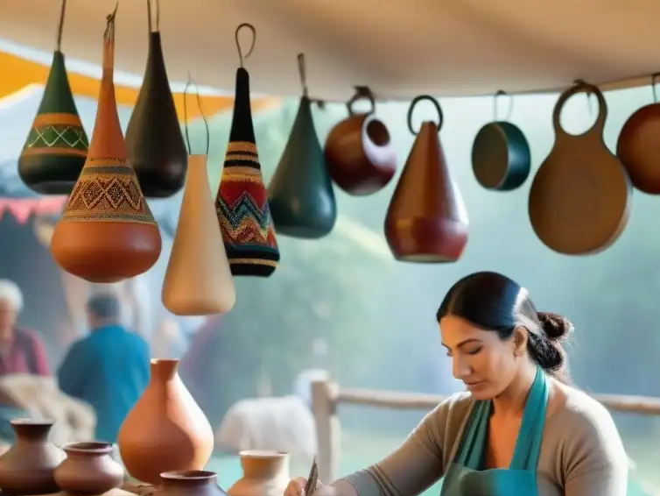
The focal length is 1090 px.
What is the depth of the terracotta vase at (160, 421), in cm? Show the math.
Edges: (157, 358), (156, 484)
Real span: about 29.5 cm
Apparent span = sqrt((157 - 156)^2 + (484 - 358)^2) = 126 px
Distance = focal length * real span / apparent span = 1090 * 29.5 / 126 = 255.2 cm
